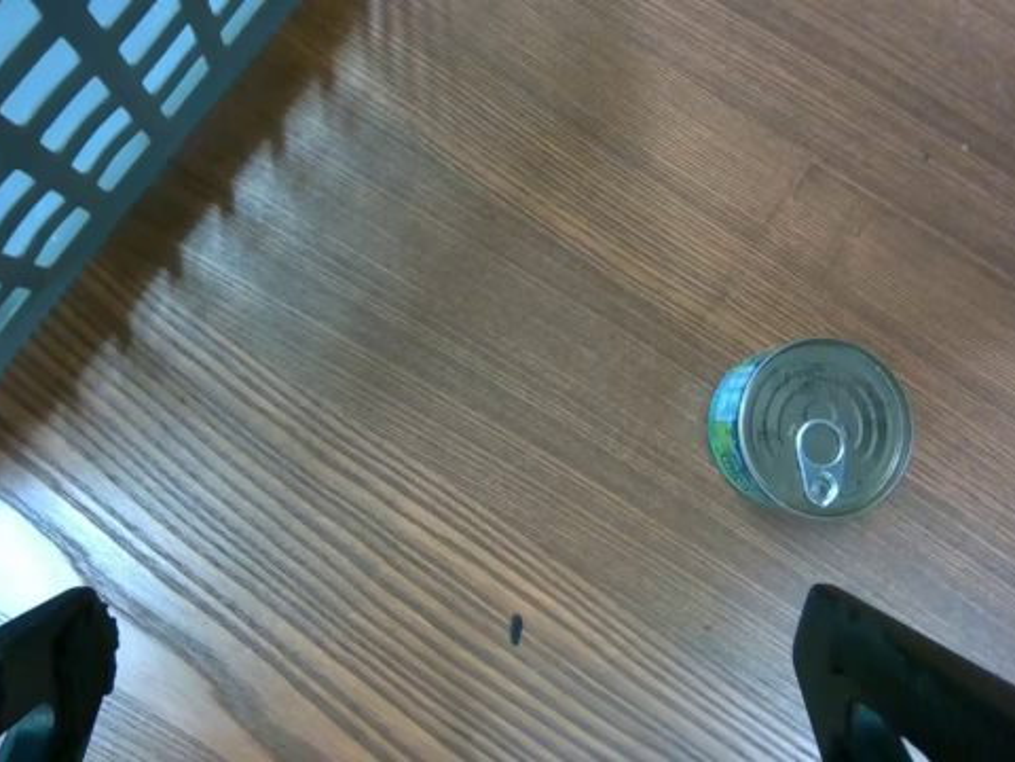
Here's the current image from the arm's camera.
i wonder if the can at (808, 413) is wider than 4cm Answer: Yep
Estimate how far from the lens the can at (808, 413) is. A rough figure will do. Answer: Roughly 28cm
